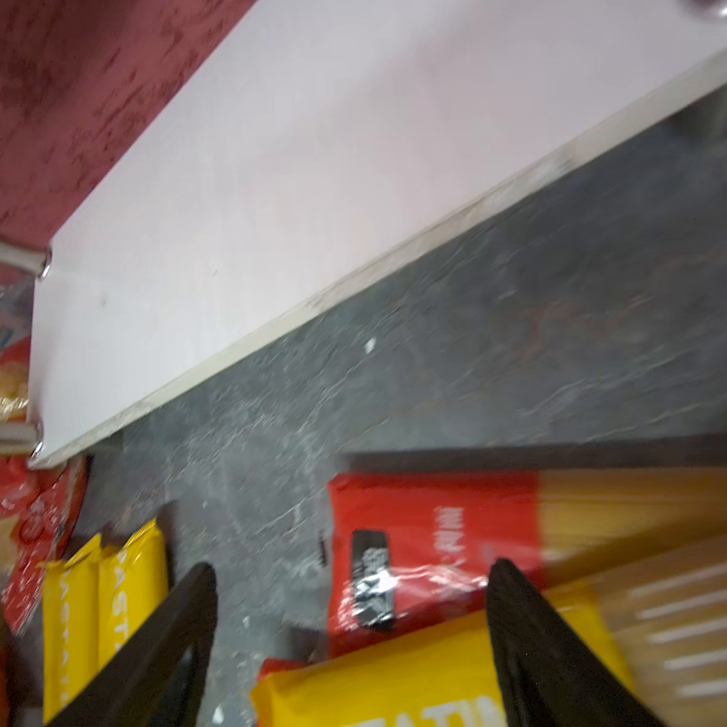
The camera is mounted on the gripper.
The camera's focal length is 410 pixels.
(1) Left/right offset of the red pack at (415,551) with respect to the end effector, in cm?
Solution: Approximately 3cm to the right.
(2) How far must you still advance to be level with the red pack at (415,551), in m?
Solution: 0.06m more.
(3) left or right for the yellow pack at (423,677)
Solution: I'd say right.
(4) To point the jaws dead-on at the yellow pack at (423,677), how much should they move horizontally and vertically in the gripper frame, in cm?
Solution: Go 3cm to the right and 8cm down.
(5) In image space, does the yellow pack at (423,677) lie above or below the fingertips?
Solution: In the image, the yellow pack at (423,677) is below the fingertips.
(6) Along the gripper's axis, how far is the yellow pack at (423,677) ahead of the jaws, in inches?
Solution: Still 1in.
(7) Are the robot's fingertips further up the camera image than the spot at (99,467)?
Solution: No.
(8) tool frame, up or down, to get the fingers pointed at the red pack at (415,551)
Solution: It's down in the gripper's frame.
